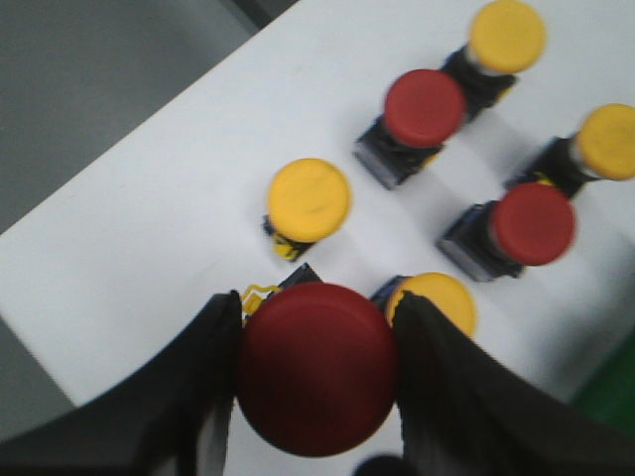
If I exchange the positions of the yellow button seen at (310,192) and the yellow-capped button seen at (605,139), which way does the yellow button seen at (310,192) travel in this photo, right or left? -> right
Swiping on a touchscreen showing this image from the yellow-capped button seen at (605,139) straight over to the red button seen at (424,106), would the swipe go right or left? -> left
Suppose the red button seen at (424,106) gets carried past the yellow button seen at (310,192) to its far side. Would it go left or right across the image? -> left
